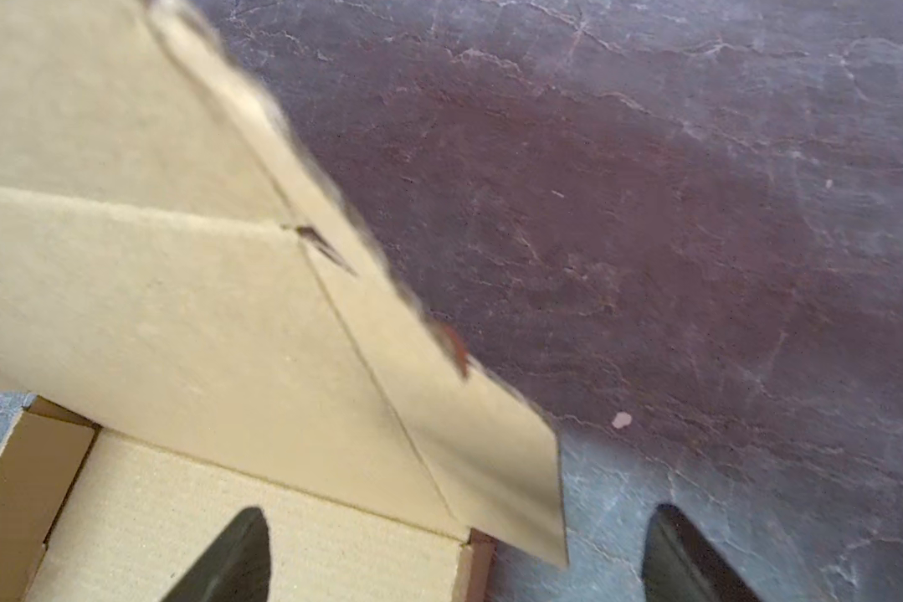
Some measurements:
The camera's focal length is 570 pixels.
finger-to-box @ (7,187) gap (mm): 89
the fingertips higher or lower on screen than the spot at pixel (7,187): lower
